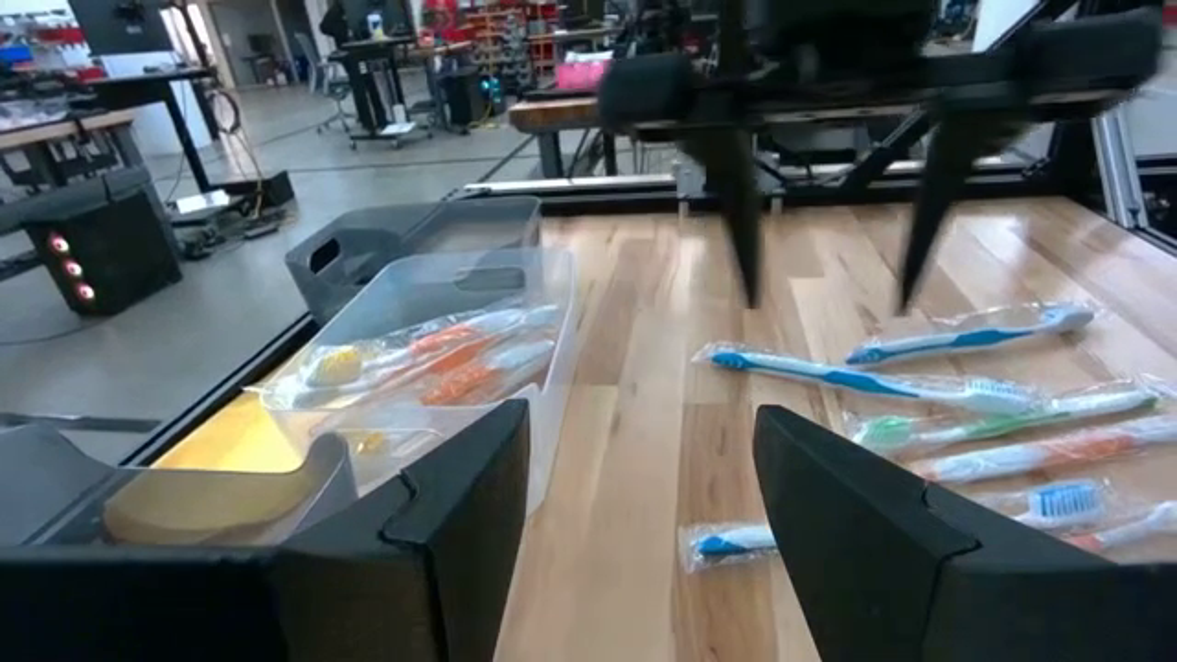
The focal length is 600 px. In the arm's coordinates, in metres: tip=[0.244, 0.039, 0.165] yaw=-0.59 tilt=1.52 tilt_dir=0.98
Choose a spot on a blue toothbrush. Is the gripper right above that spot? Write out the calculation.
Blue toothbrush: pixel (1063, 319)
Spot straight below the gripper: below the image
Offset right in the image ≈ 0.312 m
Offset up in the image ≈ 0.298 m
Image right, in the arm's axes = (cos(yaw), sin(yaw)) = (cos(-0.59), sin(-0.59)) = (0.831, -0.556)
Image up, in the arm's axes = (-sin(yaw), cos(yaw)) = (0.556, 0.831)
Move = offset right × image right + offset up × image up = 0.312 × (0.831, -0.556) + 0.298 × (0.556, 0.831) = (0.425, 0.074) m
Target = tip + move = (0.244, 0.039) + (0.425, 0.074) = (0.669, 0.113) m
Distance to move = √(0.425² + 0.074²) = 0.431 m
Lined up (within 0.02 m)? 0.431 ≥ 0.02, so no
